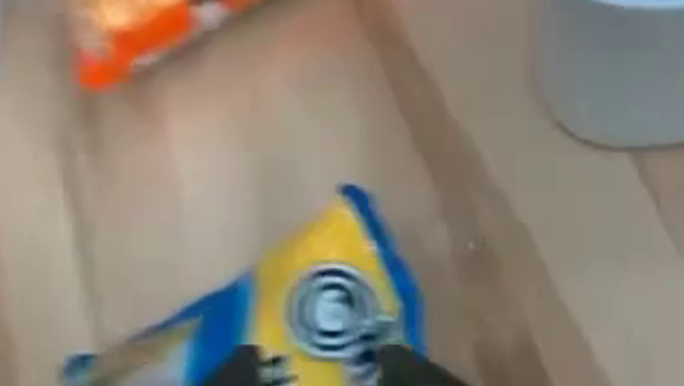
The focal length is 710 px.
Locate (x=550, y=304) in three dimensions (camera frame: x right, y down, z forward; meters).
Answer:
(0.058, 0.032, 0.205)

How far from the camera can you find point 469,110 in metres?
0.232

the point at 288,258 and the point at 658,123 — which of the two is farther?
the point at 658,123

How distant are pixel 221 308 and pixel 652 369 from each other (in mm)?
115

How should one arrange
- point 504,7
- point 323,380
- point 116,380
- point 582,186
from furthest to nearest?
point 504,7
point 582,186
point 116,380
point 323,380

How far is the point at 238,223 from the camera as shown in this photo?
234 millimetres

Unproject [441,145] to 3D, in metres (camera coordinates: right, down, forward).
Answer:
(0.030, -0.015, 0.230)

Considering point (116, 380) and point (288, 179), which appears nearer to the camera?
point (116, 380)

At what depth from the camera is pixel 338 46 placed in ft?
0.823

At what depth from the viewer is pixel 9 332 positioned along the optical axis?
23.5 centimetres

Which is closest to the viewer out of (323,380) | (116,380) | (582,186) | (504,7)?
(323,380)

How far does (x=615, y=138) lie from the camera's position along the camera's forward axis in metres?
0.212

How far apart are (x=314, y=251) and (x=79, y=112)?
0.143m

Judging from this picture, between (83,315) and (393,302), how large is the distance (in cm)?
12.3

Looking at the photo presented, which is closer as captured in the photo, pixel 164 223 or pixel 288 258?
pixel 288 258

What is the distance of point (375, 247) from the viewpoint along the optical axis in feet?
0.553

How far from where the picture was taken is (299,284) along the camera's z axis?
16.1 cm

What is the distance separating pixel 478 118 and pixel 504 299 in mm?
58

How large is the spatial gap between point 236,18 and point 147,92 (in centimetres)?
4.2

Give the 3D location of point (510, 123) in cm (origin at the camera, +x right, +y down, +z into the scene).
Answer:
(5.1, -2.1, 22.8)

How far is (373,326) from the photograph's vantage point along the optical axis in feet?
0.515

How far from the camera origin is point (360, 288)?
0.160 meters

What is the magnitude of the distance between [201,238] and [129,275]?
2.8cm
